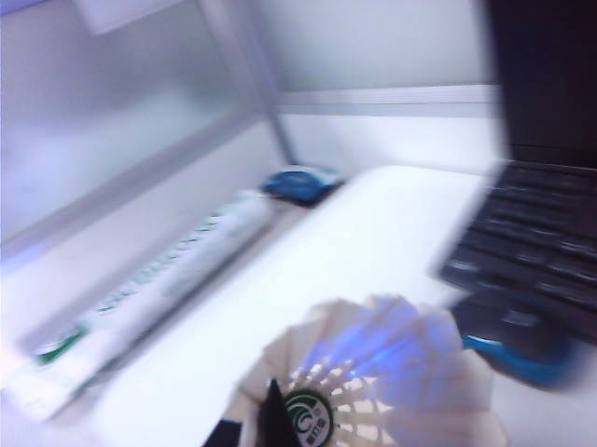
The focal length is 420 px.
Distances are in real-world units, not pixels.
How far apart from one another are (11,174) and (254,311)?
36.7 centimetres

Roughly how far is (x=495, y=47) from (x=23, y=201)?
0.570m

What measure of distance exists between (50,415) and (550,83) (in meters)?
0.605

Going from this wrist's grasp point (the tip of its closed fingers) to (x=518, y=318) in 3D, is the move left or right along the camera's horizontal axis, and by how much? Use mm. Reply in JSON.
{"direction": "right", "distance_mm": 155}

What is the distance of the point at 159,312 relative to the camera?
0.554 m

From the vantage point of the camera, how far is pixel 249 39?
2.255 ft

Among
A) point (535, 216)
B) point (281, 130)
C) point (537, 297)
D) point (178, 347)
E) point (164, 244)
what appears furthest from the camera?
point (281, 130)

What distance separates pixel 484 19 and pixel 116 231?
0.542 m

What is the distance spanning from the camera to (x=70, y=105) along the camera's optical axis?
57.2 centimetres

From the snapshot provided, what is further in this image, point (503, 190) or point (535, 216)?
point (503, 190)

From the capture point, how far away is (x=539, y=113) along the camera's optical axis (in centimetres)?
33.0

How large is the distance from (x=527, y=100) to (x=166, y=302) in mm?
468

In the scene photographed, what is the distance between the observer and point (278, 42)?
668 millimetres

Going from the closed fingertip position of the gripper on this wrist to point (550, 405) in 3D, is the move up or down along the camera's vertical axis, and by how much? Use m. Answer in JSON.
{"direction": "down", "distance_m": 0.081}

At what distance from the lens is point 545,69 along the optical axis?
0.304 m

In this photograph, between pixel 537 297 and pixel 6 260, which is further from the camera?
pixel 6 260

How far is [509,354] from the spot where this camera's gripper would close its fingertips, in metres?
0.241

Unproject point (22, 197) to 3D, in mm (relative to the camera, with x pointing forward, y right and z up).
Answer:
(555, -366, 32)

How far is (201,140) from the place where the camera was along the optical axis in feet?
2.276

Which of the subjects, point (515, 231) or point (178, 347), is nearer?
point (515, 231)

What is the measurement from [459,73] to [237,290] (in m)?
0.354

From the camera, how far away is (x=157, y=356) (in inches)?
17.47

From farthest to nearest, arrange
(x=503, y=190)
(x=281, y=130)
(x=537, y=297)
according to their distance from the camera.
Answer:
(x=281, y=130) → (x=503, y=190) → (x=537, y=297)

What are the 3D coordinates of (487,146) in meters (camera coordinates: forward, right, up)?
(0.496, 0.214, 0.088)

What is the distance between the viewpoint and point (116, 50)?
597 millimetres

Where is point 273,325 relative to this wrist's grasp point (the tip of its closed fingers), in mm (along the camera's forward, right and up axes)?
(328, -21, -66)

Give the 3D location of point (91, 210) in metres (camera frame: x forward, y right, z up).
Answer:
(0.600, -0.299, 0.016)
